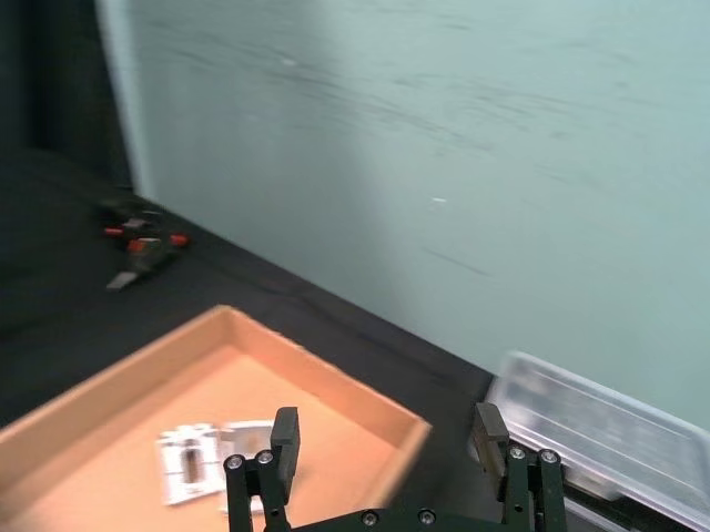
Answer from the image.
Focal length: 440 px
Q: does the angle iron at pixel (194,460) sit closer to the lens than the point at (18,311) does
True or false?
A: true
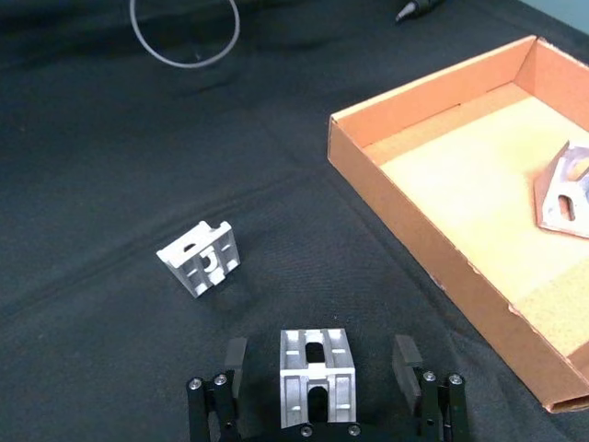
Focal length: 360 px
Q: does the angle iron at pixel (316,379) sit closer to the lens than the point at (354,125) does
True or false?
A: true
